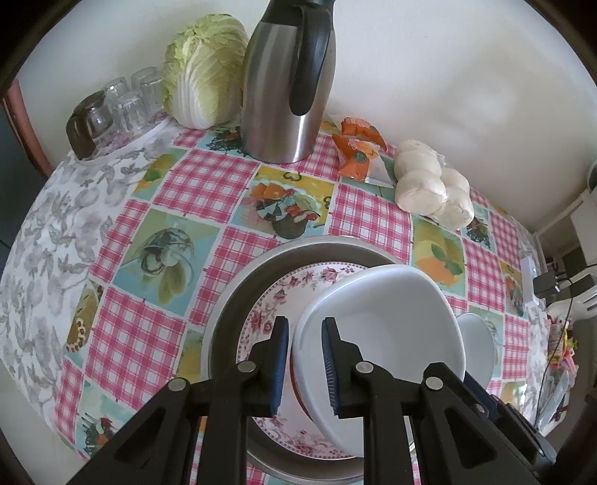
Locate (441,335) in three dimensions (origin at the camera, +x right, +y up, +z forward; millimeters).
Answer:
(96, -50, 132)

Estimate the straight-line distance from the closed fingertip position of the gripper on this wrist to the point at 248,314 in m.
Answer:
0.064

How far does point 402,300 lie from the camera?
0.465 ft

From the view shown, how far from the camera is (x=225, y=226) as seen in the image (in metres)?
0.270

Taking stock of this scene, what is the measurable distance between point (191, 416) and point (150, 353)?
7.55 inches

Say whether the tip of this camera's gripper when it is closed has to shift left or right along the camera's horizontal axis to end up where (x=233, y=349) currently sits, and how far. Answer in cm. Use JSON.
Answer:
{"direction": "left", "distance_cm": 5.3}

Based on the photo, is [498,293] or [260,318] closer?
[260,318]

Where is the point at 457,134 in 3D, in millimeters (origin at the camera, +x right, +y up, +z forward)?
(340, 281, 358)

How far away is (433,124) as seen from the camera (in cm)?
36.3

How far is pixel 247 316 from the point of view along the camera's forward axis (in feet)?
0.573

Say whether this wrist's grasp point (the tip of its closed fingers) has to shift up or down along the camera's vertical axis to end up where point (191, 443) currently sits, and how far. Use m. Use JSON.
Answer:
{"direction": "down", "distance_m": 0.025}

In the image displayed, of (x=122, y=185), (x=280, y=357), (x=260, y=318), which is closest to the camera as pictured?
(x=280, y=357)

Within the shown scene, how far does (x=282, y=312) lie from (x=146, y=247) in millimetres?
193

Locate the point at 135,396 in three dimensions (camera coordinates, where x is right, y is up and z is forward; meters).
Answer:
(-0.185, -0.148, 0.171)

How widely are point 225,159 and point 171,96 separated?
0.494ft

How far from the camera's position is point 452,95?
11.32 inches

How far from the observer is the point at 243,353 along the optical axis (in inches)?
6.54

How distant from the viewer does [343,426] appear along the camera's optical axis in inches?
3.87

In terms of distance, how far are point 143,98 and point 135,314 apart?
0.369 meters

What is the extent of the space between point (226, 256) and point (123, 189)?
0.221m

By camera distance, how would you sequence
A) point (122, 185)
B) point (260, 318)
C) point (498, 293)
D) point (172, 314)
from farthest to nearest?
point (498, 293) → point (122, 185) → point (172, 314) → point (260, 318)

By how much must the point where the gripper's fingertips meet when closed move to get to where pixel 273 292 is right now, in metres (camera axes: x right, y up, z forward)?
(-0.024, 0.010, 0.061)

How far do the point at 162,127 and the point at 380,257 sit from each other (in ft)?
1.461

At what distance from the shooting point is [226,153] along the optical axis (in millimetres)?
322

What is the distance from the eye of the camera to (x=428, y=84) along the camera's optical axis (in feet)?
0.947

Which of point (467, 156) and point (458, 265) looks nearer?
point (458, 265)
